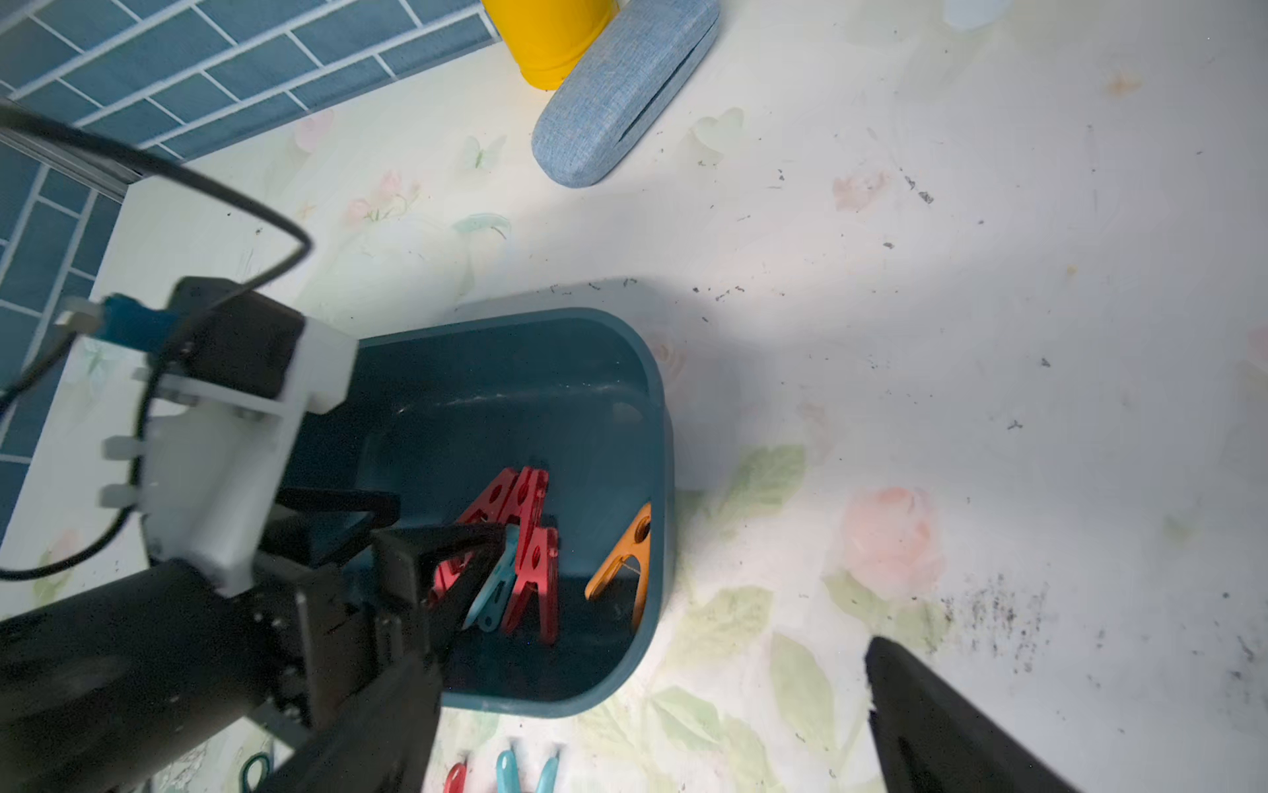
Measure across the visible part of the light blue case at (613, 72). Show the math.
True size: about 6.2 cm
Opposite edges: (586, 51), (661, 111)
Size in pixels = sqrt((661 - 586)^2 + (111 - 51)^2) = 96 px
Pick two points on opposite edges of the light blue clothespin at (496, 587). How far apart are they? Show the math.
True size: about 5.7 cm
Opposite edges: (480, 627), (519, 531)
Size in pixels = sqrt((519 - 480)^2 + (627 - 531)^2) = 104 px
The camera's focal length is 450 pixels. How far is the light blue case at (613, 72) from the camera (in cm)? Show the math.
Distance = focal length * true size / size in pixels = 450 * 6.2 / 96 = 29.1 cm
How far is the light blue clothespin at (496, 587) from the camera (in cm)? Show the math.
Distance = focal length * true size / size in pixels = 450 * 5.7 / 104 = 24.7 cm
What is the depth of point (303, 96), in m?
0.484
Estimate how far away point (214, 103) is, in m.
0.487
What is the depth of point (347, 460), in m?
0.303
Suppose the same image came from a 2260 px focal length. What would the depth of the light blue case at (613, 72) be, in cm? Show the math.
Distance = focal length * true size / size in pixels = 2260 * 6.2 / 96 = 146.0 cm
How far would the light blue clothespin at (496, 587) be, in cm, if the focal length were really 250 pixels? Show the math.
Distance = focal length * true size / size in pixels = 250 * 5.7 / 104 = 13.7 cm
